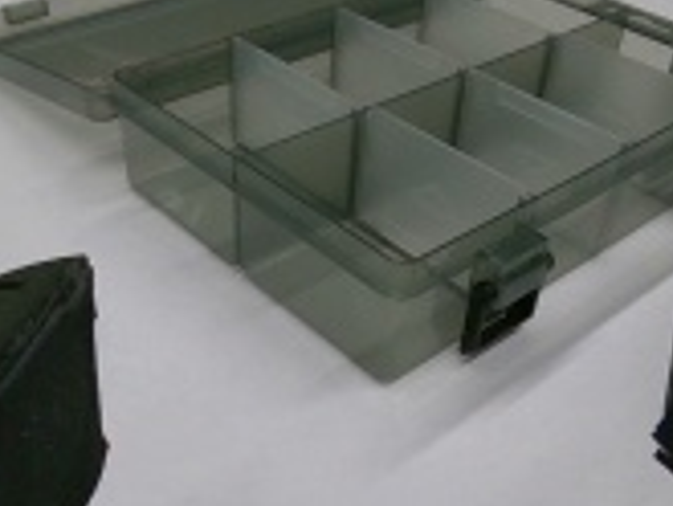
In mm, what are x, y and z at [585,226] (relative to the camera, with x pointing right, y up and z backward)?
(75, 8, -268)

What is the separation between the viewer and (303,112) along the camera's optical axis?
29.0 cm

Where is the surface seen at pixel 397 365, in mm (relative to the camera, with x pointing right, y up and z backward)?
(16, -30, -233)

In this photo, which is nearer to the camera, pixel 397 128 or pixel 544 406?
pixel 544 406

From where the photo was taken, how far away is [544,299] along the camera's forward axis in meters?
0.268

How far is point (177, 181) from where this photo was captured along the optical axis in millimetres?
279

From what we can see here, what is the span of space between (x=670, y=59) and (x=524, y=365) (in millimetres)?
162

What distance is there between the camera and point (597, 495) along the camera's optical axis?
0.208 m

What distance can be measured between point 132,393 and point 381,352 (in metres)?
0.065

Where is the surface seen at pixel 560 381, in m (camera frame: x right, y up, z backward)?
(0.061, -0.035, -0.239)

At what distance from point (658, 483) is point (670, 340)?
57 mm

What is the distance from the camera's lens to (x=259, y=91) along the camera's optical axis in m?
0.304

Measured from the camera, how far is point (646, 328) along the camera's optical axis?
260 millimetres

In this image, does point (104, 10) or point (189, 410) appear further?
point (104, 10)

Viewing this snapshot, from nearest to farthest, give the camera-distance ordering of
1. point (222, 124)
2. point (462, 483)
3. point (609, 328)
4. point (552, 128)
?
point (462, 483) < point (609, 328) < point (552, 128) < point (222, 124)

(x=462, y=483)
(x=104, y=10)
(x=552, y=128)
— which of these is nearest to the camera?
(x=462, y=483)

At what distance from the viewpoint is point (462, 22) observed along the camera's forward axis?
1.166 ft

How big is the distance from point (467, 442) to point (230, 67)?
6.24 inches

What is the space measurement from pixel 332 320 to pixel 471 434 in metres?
0.049

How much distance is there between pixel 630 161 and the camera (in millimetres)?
262

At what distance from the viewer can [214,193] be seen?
265 mm

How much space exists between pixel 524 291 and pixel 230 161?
0.286 feet

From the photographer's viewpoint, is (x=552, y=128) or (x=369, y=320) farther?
(x=552, y=128)
